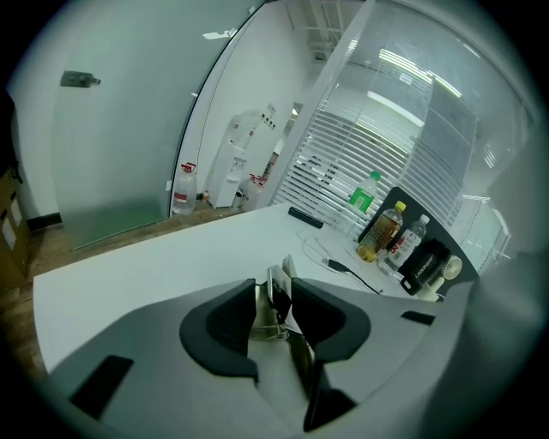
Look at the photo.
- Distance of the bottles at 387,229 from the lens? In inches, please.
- 12 inches.
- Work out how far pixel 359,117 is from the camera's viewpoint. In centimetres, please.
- 37 centimetres.
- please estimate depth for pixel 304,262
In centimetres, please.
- 21 centimetres.
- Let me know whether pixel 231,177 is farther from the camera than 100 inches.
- No.
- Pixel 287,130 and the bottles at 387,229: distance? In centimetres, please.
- 295 centimetres.
